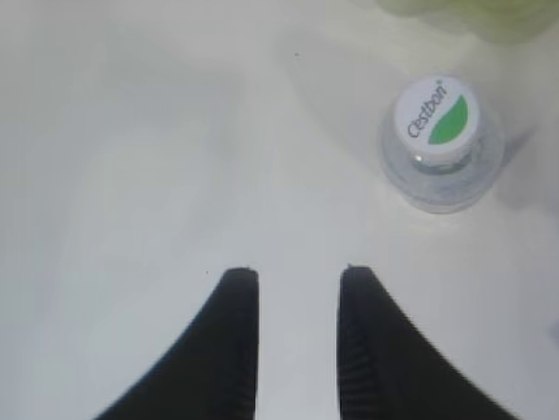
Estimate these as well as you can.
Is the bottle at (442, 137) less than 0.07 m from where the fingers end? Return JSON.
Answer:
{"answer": false}
